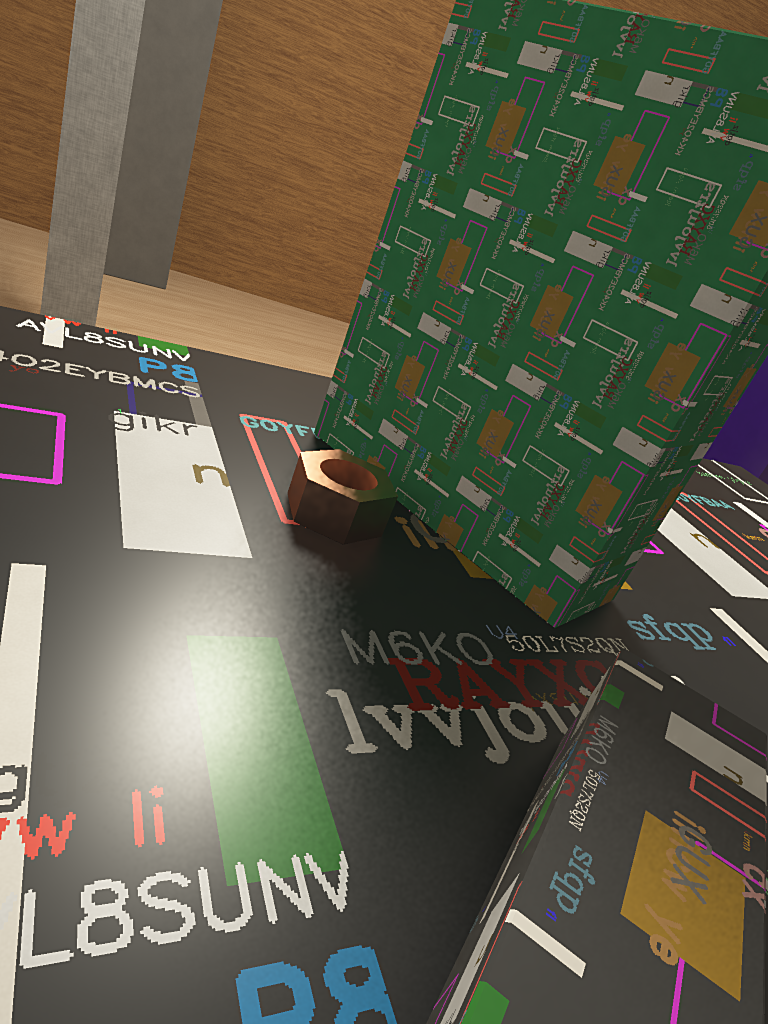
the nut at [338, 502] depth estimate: 26.3cm.
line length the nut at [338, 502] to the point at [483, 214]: 12.8cm.
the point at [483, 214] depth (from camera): 27.1cm.
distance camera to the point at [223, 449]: 30.5cm.
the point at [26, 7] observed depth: 239.1cm.
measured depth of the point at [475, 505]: 29.0cm.
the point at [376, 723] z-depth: 19.4cm.
